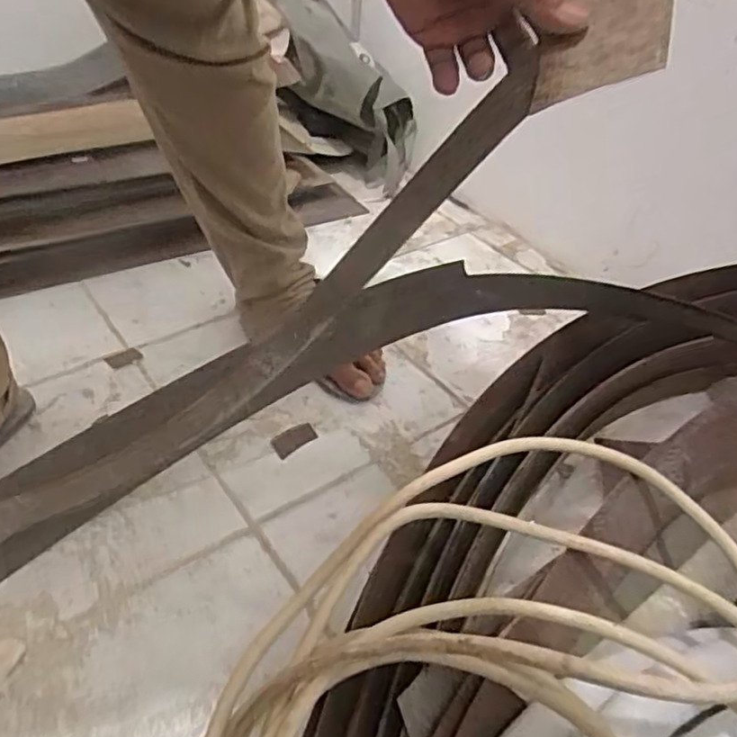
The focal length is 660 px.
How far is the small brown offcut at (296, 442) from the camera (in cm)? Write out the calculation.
Edge pixels: (274, 451), (312, 426)
True span ~ 5.1 cm
Apparent span = sqrt((312 - 274)**2 + (451 - 426)**2) = 45 px
Depth = focal length * true span / apparent span = 660 * 5.1 / 45 = 74.8 cm
